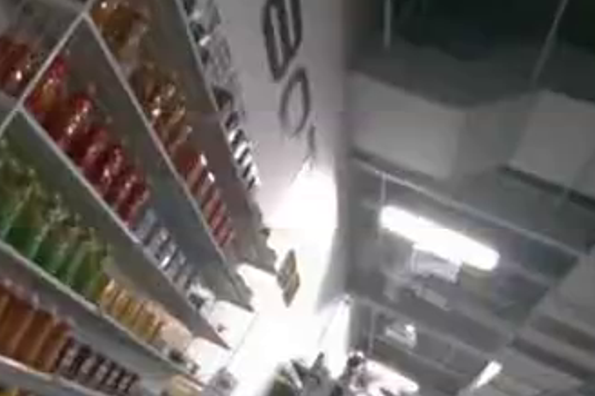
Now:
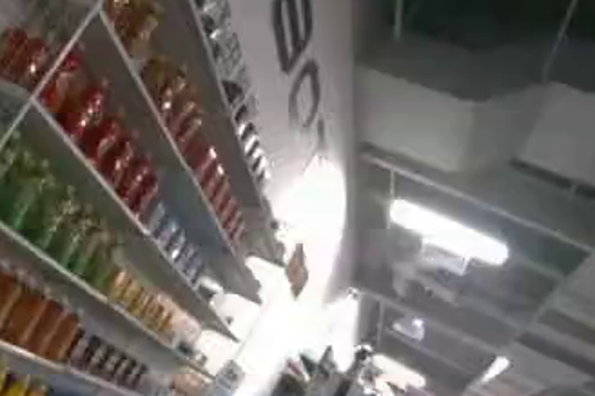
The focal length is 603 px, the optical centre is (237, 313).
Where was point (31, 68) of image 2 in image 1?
[17, 75]
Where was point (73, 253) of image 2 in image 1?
[61, 262]
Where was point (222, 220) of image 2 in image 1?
[212, 228]
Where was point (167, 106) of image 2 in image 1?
[156, 113]
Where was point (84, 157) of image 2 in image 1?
[72, 164]
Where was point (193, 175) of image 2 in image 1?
[183, 182]
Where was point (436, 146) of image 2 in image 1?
[426, 152]
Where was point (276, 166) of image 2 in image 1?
[267, 172]
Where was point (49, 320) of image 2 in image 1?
[38, 330]
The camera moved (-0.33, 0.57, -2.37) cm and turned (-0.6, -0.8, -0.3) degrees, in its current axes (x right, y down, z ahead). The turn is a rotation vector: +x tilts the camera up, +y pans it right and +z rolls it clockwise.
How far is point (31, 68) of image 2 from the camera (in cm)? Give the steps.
Match in image 1: (17, 75)
Lens distortion: small
Without the rotation = (17, 75) rotated by (0.6, 0.8, 0.3) degrees = (27, 68)
Shift in x = 27 − 31 = -4 px, too small to triangulate
Estimated depth ≈ 159.8 cm
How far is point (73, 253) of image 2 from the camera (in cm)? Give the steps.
Match in image 1: (61, 262)
Lens distortion: small
Without the rotation = (61, 262) rotated by (0.6, 0.8, 0.3) degrees = (70, 255)
Shift in x = 70 − 73 = -3 px, too small to triangulate
Estimated depth ≈ 207.0 cm
